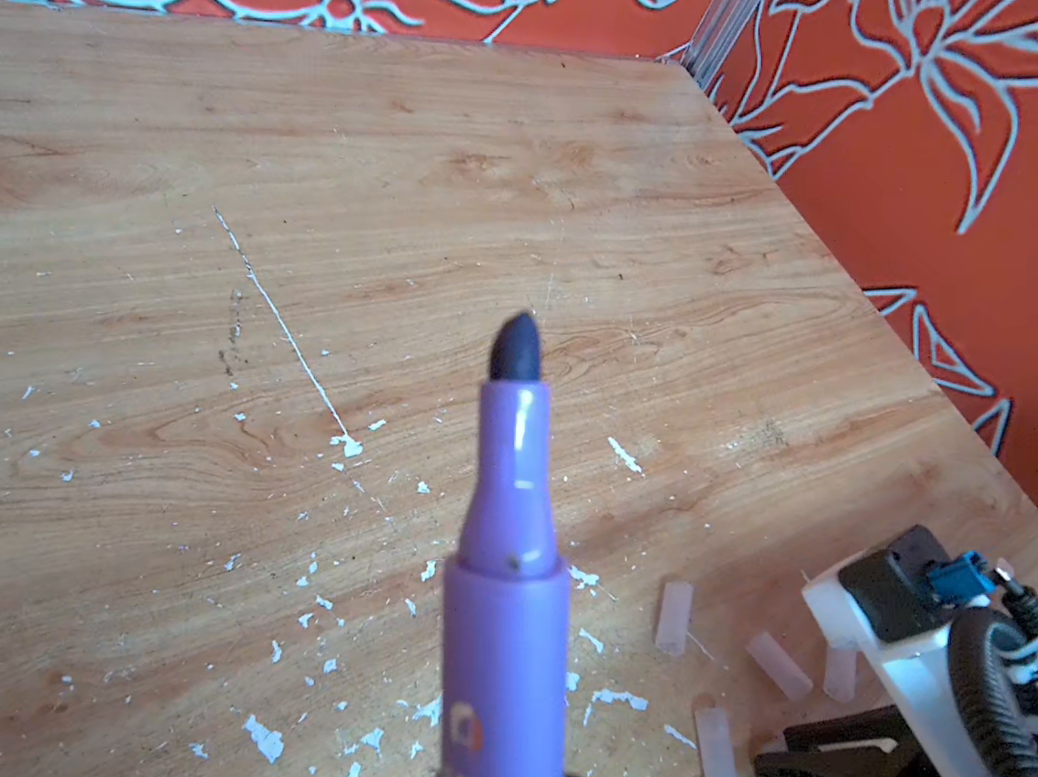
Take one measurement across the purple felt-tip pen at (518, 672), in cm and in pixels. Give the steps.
Actual size ≈ 1.4 cm
Edges: (442, 670), (565, 674)
Size in the image = √((565 - 442)² + (674 - 670)²) = 123 px
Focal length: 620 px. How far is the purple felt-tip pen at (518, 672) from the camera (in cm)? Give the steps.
Depth = focal length · actual size / size in the image = 620 · 1.4 / 123 = 7.1 cm
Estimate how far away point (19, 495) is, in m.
0.268
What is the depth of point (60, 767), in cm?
22.8
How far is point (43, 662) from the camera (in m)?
0.242
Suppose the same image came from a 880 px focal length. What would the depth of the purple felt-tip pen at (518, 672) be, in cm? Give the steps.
Depth = focal length · actual size / size in the image = 880 · 1.4 / 123 = 10.0 cm
